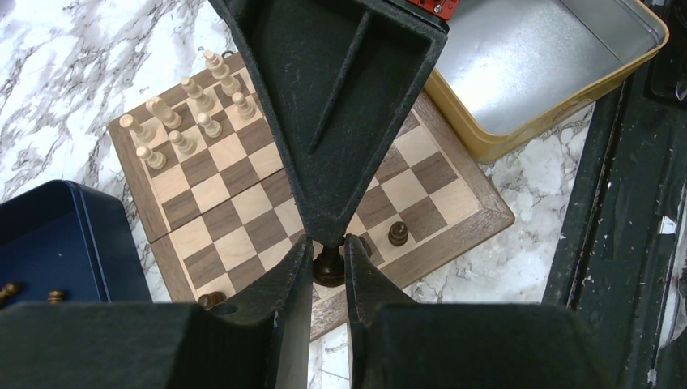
Query: camera to the spot at pixel (395, 91) distance pls
Result: 11.6 cm
Query: Tell me by how much the spot at pixel (140, 246) is farther from the camera than the spot at pixel (642, 241).
Result: 4.6 cm
Query: Check whether the distance from the camera to the spot at pixel (504, 229) exceeds 15 cm.
Result: yes
Query: How far does the camera sit from the spot at pixel (446, 357)?
Result: 3.1 cm
Query: how much further is the spot at pixel (113, 23) than the spot at pixel (582, 241) from the cam
Result: 12.3 cm
